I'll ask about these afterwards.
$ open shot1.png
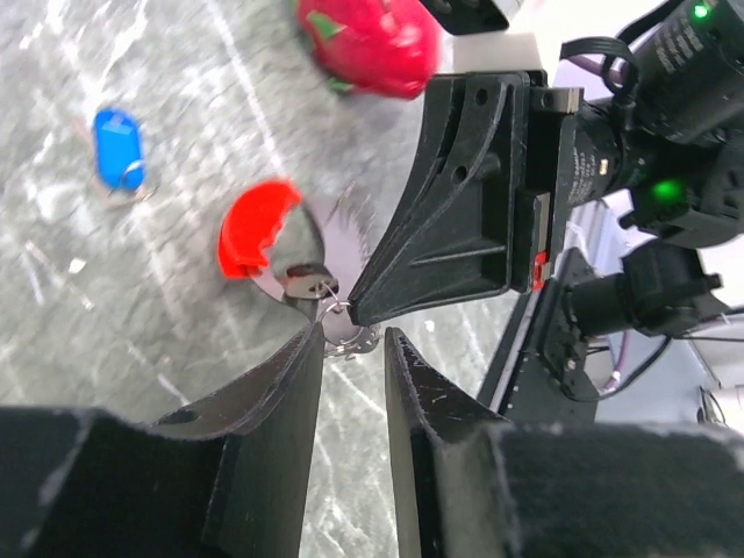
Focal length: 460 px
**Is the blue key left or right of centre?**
left

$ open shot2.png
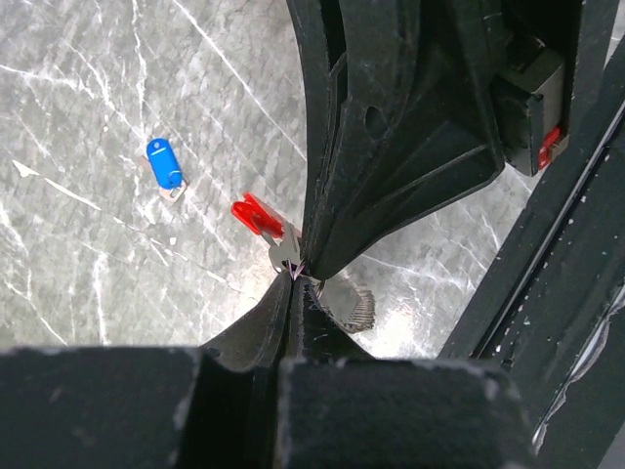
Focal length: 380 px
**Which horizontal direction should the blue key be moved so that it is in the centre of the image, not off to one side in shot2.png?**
right

